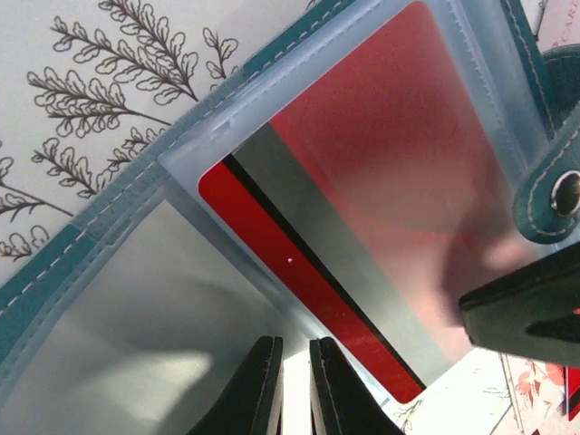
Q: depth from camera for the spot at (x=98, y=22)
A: 2.7 inches
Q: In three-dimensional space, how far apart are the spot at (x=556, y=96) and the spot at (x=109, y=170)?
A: 4.1 inches
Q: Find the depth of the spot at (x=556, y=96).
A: 3.7 inches
